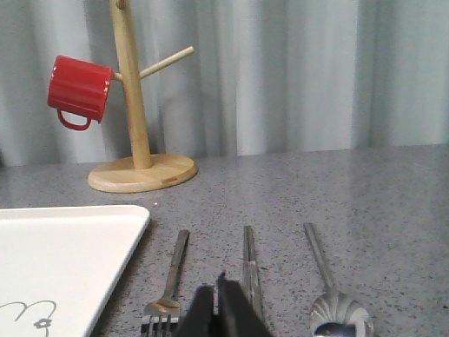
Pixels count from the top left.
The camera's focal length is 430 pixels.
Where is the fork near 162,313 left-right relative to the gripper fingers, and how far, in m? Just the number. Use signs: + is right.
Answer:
-0.034
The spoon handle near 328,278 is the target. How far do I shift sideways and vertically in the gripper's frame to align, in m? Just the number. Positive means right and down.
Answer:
[+0.084, +0.097]
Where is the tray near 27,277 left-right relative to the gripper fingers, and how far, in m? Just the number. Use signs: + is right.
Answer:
-0.154
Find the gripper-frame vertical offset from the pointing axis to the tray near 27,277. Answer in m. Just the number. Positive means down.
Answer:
+0.113
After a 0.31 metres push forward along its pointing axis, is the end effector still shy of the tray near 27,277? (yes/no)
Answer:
No.
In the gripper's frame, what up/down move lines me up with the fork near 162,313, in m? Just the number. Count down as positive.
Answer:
+0.088
